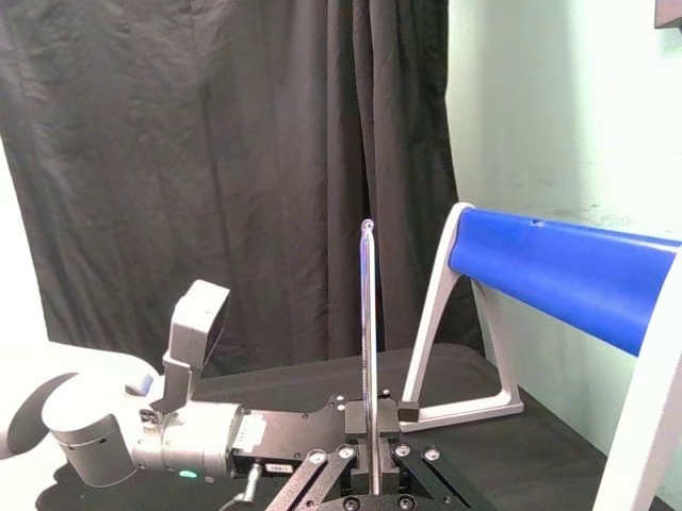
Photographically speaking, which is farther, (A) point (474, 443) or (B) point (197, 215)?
(B) point (197, 215)

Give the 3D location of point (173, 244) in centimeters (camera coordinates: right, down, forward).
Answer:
(-52.5, -5.4, 127.7)

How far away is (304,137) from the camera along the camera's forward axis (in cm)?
110.8

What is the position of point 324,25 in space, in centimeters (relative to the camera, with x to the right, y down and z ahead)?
(-5.1, -59.0, 103.6)

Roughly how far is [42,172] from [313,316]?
3.195 ft

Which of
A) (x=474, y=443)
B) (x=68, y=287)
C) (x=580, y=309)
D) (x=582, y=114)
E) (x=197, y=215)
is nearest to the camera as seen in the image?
(x=580, y=309)

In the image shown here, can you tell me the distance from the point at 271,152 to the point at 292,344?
555mm

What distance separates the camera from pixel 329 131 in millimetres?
1021

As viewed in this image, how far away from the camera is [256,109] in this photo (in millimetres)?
1154

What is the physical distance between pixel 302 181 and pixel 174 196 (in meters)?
0.410

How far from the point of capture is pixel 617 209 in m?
0.726

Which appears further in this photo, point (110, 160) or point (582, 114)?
point (110, 160)

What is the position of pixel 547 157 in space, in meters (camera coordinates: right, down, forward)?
(0.431, -0.225, 0.891)

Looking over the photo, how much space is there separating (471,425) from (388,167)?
0.556 metres

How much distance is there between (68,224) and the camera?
131.9 centimetres

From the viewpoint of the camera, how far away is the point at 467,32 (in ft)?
3.728

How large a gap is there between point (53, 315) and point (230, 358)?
62.6 centimetres

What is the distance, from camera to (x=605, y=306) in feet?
0.876

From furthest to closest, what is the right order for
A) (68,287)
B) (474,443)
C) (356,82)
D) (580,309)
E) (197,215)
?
(68,287), (197,215), (356,82), (474,443), (580,309)

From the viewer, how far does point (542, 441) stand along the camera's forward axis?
48.3 centimetres

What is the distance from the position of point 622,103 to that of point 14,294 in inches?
68.52

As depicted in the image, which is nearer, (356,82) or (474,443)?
(474,443)

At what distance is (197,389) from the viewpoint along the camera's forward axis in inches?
26.88
